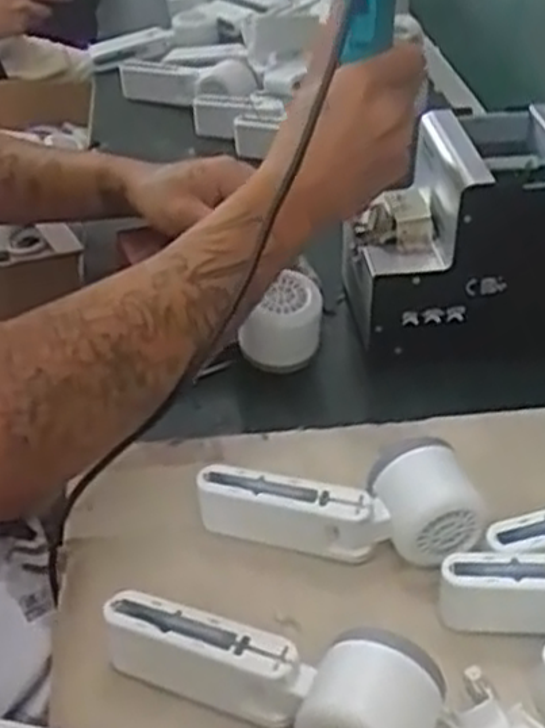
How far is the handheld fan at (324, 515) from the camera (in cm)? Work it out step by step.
Endpoints: (205, 527), (479, 493)
True span: about 16.0 cm
Span in the image = sqrt((479 - 205)^2 + (527 - 493)^2) = 276 px
Focal length: about 960 px
Distance from the camera = focal length * true span / span in the image = 960 * 16.0 / 276 = 55.7 cm
